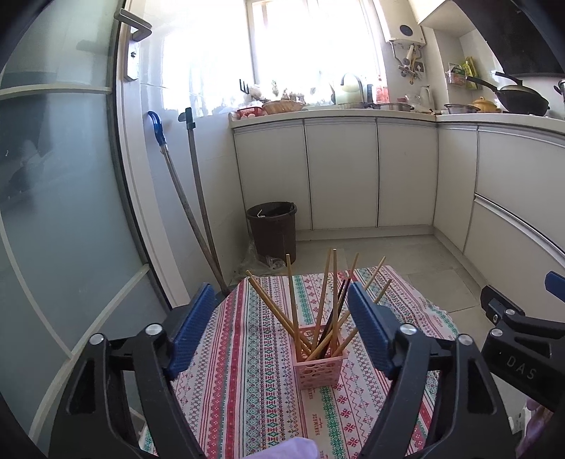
Prompt: Depth estimate for the pink basket at 322,371, please. I need it in m. Round it. Reply in plain English.
Response: The distance from the camera to the pink basket at 322,371 is 0.27 m.

Prompt: Looking at the dark bin, how wide is it? I need it in m. Round it. Reply in plain English.
Response: Width-wise, the dark bin comes in at 0.21 m.

Prompt: Please report the distance between the lens and the dark bin. I need it in m. Round it. Reply in plain English.
Response: The z-distance from the camera to the dark bin is 0.99 m.

